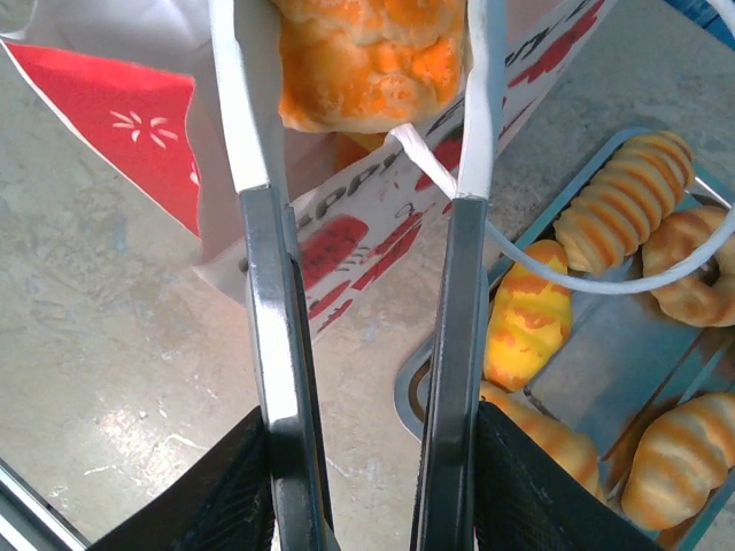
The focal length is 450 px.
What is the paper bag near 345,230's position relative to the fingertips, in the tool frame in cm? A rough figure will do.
1 cm to the left, 0 cm up and 10 cm forward, gripper frame.
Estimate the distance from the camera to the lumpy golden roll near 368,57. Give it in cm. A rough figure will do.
The lumpy golden roll near 368,57 sits about 11 cm away.
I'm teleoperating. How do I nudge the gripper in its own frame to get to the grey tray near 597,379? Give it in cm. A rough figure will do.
In the end effector's own frame, reaching the grey tray near 597,379 takes a move of 19 cm to the right, 18 cm down and 22 cm forward.
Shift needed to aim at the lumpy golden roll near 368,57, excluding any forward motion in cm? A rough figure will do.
Slide 0 cm to the left and 7 cm up.
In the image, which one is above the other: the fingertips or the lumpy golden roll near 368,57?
The lumpy golden roll near 368,57 appears above the fingertips in the image.
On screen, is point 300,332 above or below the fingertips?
Point 300,332 appears above the fingertips in the 2D image.
